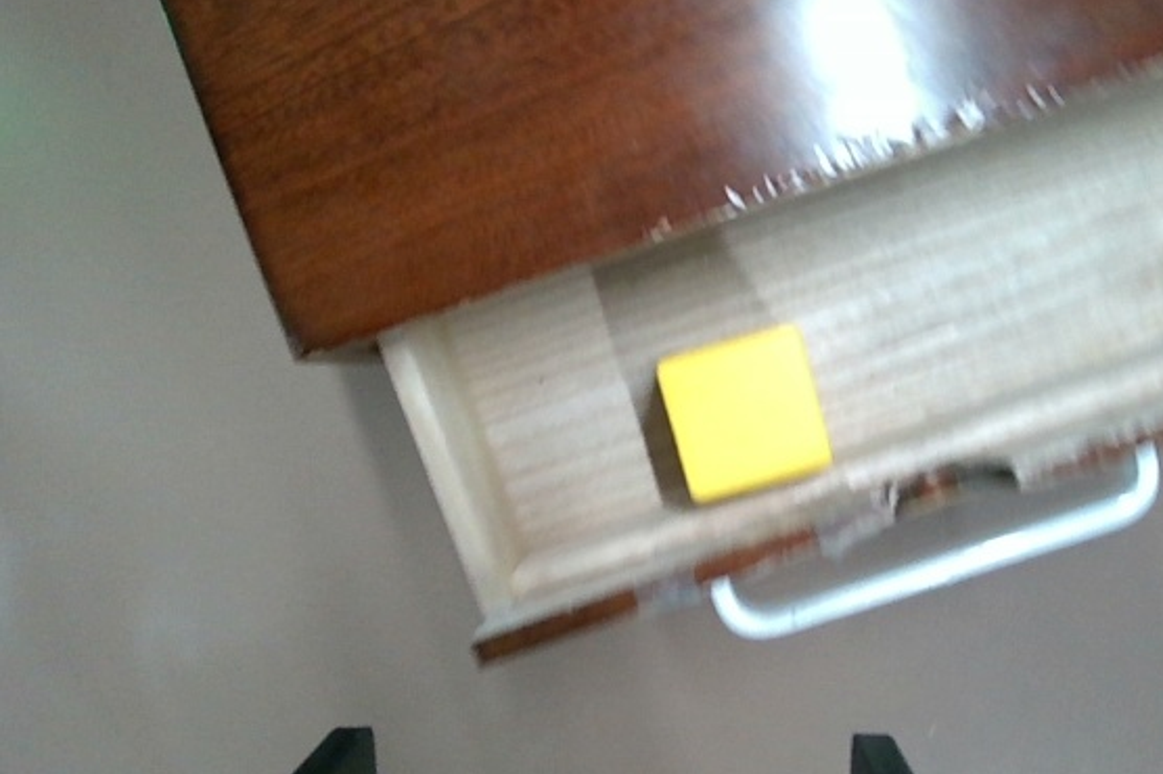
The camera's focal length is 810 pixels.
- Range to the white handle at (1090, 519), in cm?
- 29.0 centimetres
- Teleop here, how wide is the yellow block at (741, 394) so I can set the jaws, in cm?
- 4.9 centimetres
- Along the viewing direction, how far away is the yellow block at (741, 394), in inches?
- 10.6 inches
